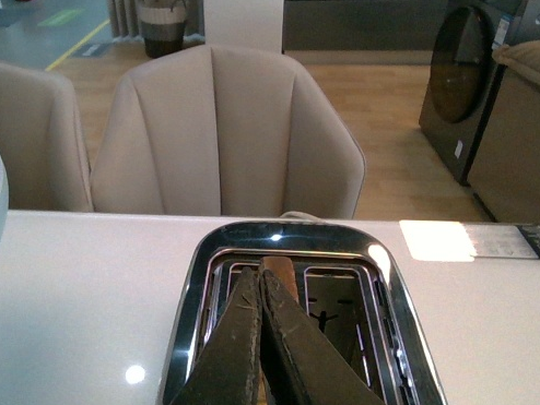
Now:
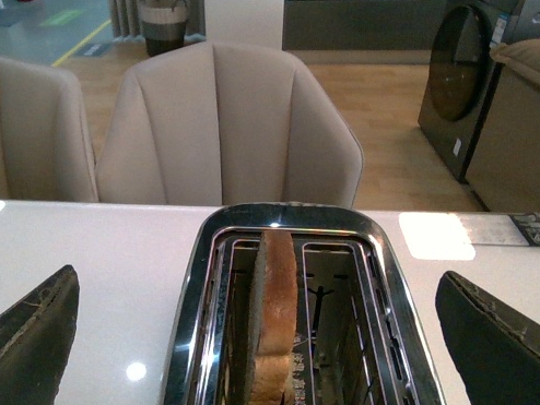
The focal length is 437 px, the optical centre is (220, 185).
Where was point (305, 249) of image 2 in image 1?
[307, 273]
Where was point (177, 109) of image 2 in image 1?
[174, 115]
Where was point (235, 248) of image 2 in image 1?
[232, 272]
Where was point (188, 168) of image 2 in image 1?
[186, 175]
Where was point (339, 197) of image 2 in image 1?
[341, 205]
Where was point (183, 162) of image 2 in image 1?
[180, 168]
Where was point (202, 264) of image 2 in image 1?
[198, 290]
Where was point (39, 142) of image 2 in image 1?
[33, 149]
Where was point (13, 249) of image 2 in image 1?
[4, 261]
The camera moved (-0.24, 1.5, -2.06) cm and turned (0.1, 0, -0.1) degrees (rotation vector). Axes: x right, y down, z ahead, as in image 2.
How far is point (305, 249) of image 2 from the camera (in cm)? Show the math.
In image 1: (307, 273)
Lens distortion: small
Without the rotation = (307, 273) rotated by (-0.1, 0, 0.1) degrees = (307, 274)
Parallax in y = 274 - 249 = 25 px
Pixels from centre = 274 - 185 = 89 px
Depth = (focal length * move down - pixels from centre * move ahead) / parallax = (437 * 1.5 - 89 * (-2.06)) / 25 = (655.5 - (-183.34)) / 25 = 838.84 / 25 = 33.6 cm
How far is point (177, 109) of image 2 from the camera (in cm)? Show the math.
In image 1: (174, 115)
Lens distortion: small
Without the rotation = (174, 115) rotated by (-0.1, 0, 0.1) degrees = (174, 116)
Parallax in y = 116 - 109 = 7 px, too small to triangulate
Estimated depth ~ 84.0 cm
